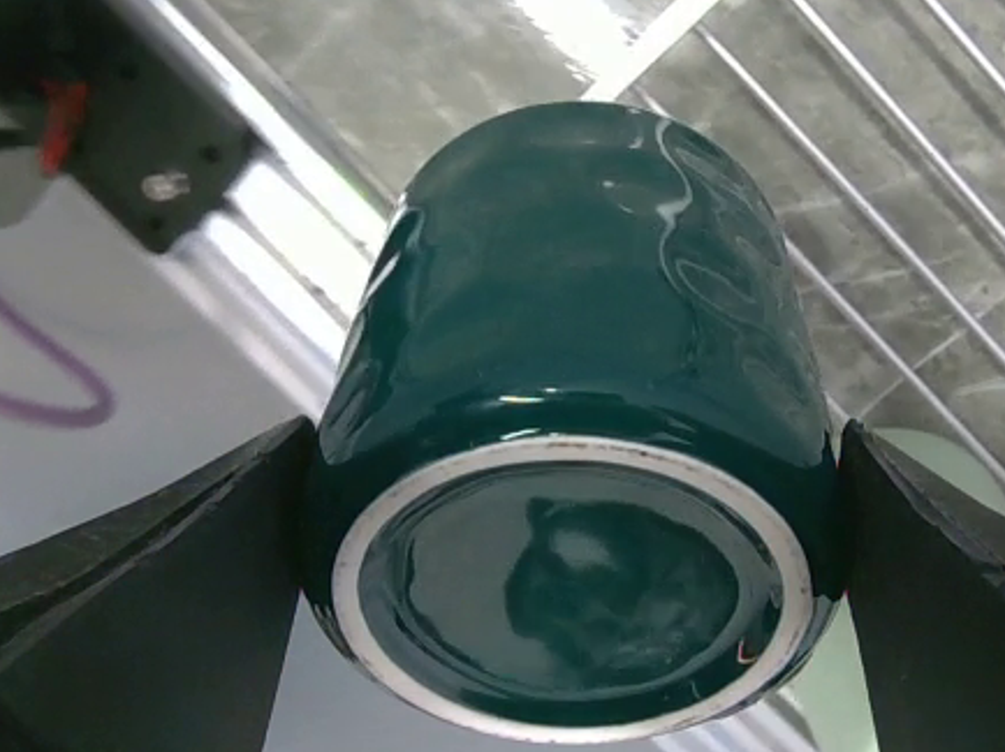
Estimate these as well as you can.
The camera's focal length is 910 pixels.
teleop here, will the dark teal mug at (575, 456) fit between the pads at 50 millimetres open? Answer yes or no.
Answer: no
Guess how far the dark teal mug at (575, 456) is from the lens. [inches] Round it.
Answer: 5 inches.
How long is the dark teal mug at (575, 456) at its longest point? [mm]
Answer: around 111 millimetres
